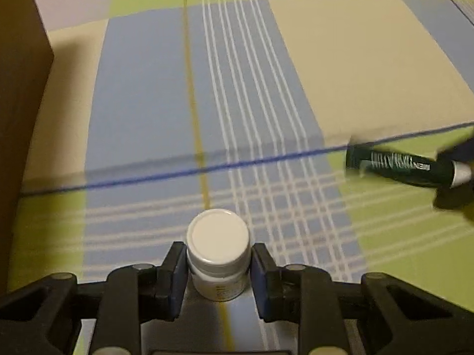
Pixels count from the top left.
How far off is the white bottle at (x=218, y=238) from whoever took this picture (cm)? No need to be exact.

12 centimetres

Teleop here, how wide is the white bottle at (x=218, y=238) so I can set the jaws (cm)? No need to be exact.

2 centimetres

